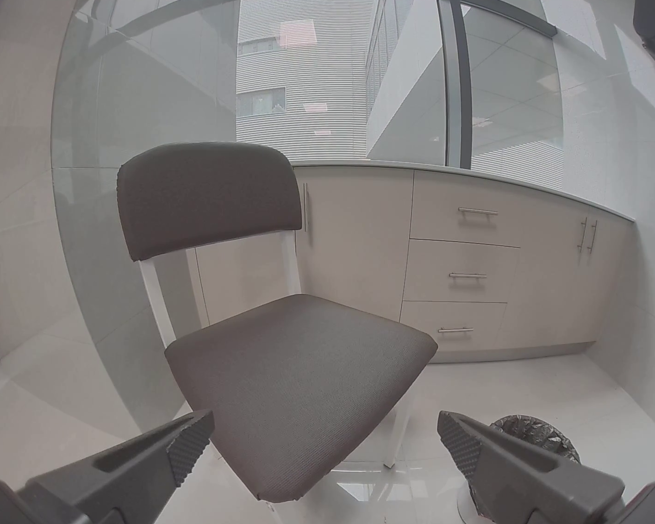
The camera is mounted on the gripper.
How far does the camera sit from the surface at (245, 333) (inches)? Reply in plain English.
=> I'd say 16 in.
Estimate the camera's range to the surface at (466, 306). (Unit: inches) Reply in plain English.
=> Maybe 33 in.
Estimate the distance between the camera and the surface at (236, 332). (Unit: inches) Reply in plain English.
=> Its depth is about 16 in.
is the surface at (335, 361) behind the surface at (498, 126) depth-wise
=> no
Give the depth of the surface at (295, 134) relative to the camera. (Unit: inches) Reply in plain English.
=> It's roughly 49 in from the lens.
How far is the surface at (295, 134) to the surface at (245, 333) (inches)? Reply in plain English.
=> Best guess: 46 in.
Find the distance between the surface at (339, 456) and the camera. (Unit: inches) Reply in plain English.
=> 8 in.
